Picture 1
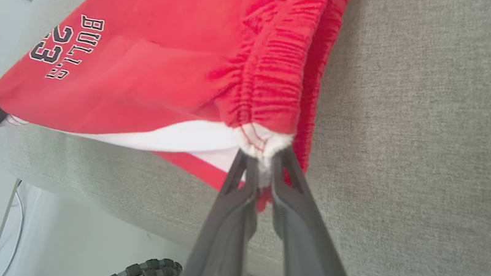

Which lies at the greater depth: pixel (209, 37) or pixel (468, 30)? Farther: pixel (209, 37)
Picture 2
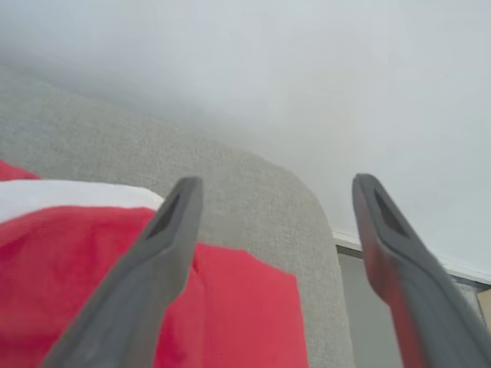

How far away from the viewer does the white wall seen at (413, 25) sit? Somewhere near 36.3 centimetres.
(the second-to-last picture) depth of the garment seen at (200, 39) Around 18.7 centimetres.
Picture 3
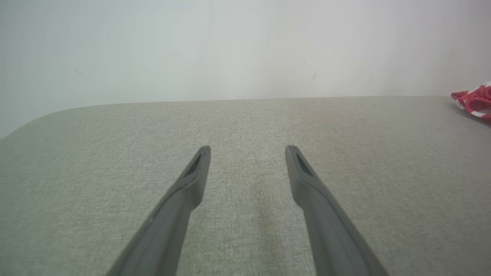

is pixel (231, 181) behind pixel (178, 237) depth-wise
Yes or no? yes
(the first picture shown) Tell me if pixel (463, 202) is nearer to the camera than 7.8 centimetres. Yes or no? no
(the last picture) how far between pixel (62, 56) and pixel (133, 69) Just about 15.8 centimetres.
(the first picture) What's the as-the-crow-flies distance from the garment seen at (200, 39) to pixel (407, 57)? Approximately 11.8 centimetres.
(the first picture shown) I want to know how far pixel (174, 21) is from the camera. Approximately 21.2 centimetres.
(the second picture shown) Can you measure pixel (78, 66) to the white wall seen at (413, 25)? Straight line: 35.8 centimetres.
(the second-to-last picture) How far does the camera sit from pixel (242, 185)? I'd estimate 32.4 centimetres.
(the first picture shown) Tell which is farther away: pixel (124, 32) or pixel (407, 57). Pixel (124, 32), I'd say.
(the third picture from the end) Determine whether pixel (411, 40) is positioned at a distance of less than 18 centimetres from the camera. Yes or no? yes
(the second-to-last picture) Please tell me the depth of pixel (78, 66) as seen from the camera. Roughly 43.1 centimetres from the viewpoint.
